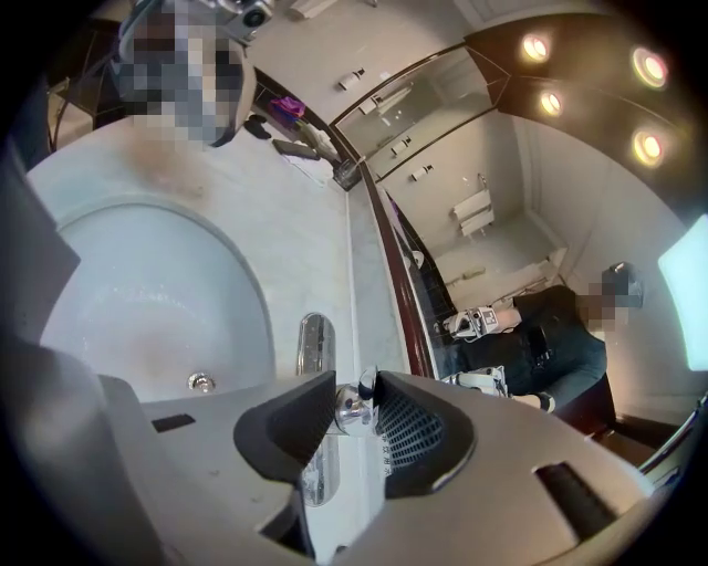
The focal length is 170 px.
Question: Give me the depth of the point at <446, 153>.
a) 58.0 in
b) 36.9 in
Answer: b

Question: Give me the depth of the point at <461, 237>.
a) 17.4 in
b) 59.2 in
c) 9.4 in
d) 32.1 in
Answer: b

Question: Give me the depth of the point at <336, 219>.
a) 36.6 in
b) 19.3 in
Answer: b

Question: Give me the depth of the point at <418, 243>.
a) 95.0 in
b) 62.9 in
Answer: b

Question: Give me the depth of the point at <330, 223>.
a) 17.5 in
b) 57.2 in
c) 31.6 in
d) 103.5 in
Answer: a

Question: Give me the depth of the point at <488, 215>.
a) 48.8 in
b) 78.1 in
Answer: a

